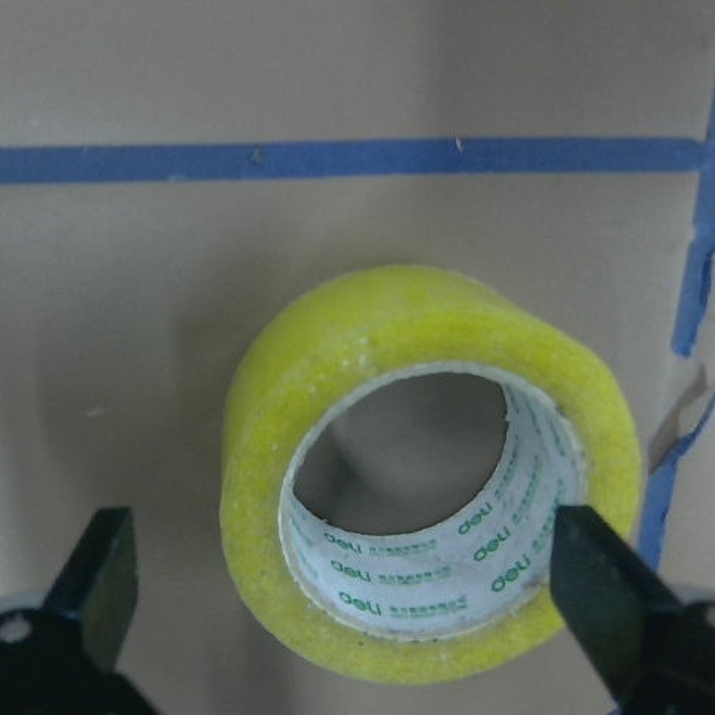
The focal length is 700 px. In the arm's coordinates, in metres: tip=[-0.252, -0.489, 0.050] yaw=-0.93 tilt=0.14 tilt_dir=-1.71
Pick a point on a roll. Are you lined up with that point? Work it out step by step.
Roll: at (440, 602)
Where the gripper would land: (312, 416)
Offset right in the picture ≈ 0.034 m
Offset up in the picture ≈ -0.049 m
Picture right, in the arm's axes = (cos(yaw), sin(yaw)) = (cos(-0.93), sin(-0.93)) = (0.598, -0.802)
Picture up, in the arm's axes = (-sin(yaw), cos(yaw)) = (0.802, 0.598)
Move = offset right × picture right + offset up × picture up = 0.034 × (0.598, -0.802) + (-0.049) × (0.802, 0.598) = (-0.019, -0.057) m
New position = tip + move = (-0.252, -0.489) + (-0.019, -0.057) = (-0.271, -0.546) m
Length of the move = √((-0.019)² + (-0.057)²) = 0.060 m
Lined up (within 0.02 m)? 0.060 ≥ 0.02, so no
